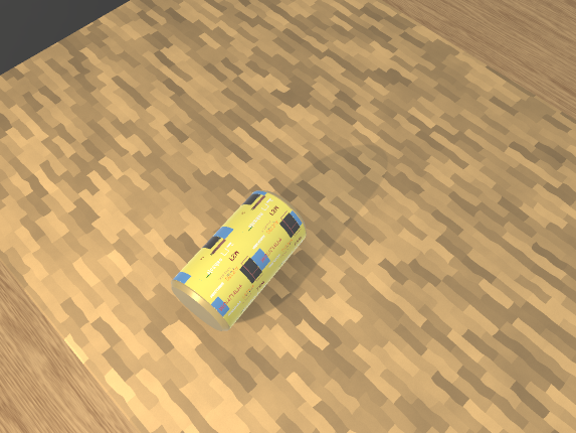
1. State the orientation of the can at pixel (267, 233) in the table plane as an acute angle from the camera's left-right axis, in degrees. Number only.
53
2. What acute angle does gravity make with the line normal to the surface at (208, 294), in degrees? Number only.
19
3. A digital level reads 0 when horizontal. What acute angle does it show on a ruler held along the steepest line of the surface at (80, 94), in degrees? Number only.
0
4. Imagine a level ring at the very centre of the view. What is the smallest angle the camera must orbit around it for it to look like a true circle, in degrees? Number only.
31
